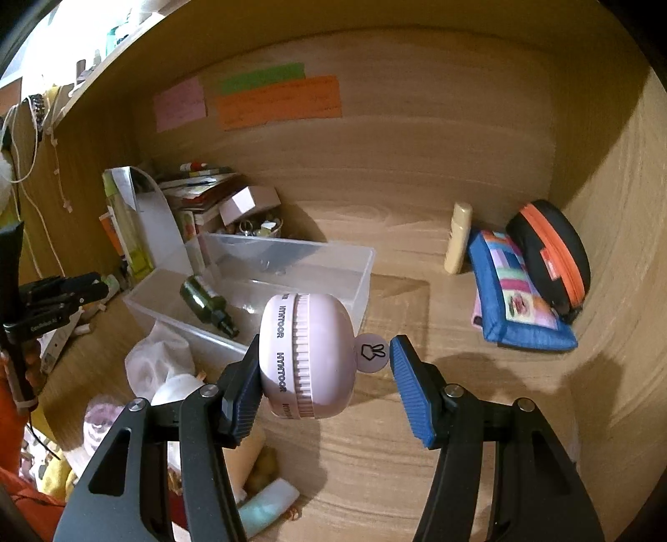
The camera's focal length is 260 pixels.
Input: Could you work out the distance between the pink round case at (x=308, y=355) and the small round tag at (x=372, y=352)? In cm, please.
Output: 3.5
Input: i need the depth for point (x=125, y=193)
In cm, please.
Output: 29.2
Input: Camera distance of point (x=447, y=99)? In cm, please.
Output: 24.8
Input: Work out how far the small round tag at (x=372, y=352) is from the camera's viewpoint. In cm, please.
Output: 11.1
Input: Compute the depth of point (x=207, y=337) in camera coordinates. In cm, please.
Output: 19.0
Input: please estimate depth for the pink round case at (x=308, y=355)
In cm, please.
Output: 8.8
